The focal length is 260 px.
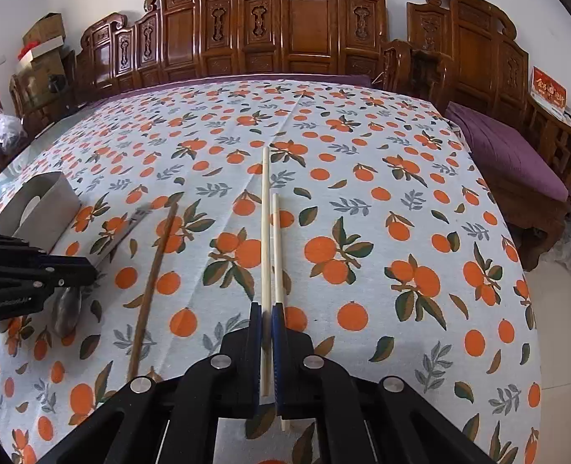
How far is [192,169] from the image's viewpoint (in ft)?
0.932

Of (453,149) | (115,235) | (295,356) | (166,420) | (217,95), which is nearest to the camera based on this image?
(166,420)

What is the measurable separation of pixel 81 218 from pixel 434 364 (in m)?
0.378

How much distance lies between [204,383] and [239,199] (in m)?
0.194

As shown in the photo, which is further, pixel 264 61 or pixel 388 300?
pixel 264 61

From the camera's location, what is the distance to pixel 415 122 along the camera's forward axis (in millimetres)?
387

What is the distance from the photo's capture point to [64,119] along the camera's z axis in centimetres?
68.6

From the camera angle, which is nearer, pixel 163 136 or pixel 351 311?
pixel 351 311

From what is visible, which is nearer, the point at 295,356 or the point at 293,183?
the point at 295,356

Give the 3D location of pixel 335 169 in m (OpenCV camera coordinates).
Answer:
(0.055, -0.068, 0.274)

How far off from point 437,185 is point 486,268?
0.118 meters

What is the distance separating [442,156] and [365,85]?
750 mm

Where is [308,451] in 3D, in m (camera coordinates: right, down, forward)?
(0.015, 0.119, 0.102)

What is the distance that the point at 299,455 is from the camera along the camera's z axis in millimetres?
100

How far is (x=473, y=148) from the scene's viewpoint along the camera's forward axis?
0.558m

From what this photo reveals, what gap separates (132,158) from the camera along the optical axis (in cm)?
32.4

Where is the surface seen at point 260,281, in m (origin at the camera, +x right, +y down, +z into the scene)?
(-0.018, 0.036, 0.180)

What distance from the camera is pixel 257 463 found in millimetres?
96

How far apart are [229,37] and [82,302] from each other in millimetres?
1359

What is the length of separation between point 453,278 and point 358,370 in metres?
0.112

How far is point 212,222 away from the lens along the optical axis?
0.729 ft

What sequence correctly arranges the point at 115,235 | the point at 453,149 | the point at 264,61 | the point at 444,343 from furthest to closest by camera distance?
the point at 264,61 > the point at 453,149 > the point at 115,235 > the point at 444,343

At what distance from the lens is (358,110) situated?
40.6 cm
